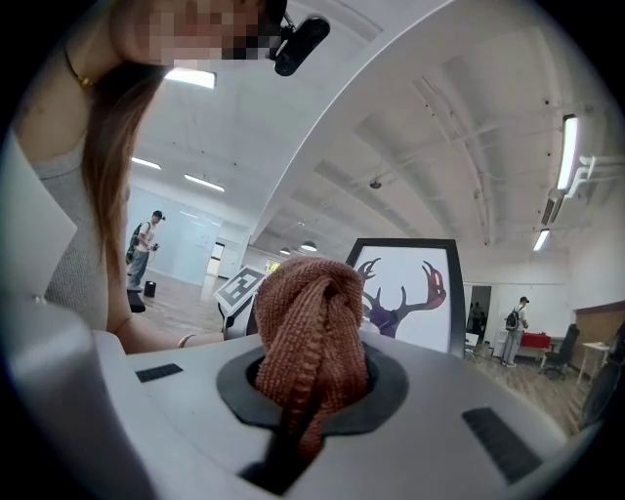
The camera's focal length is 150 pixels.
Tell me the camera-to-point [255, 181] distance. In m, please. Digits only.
4.60
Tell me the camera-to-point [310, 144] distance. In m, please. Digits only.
1.07
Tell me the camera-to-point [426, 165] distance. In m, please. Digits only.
2.18
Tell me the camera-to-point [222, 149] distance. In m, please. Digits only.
3.38
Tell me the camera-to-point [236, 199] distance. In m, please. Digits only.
5.86
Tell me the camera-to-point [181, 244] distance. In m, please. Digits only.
5.36
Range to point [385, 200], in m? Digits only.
3.98
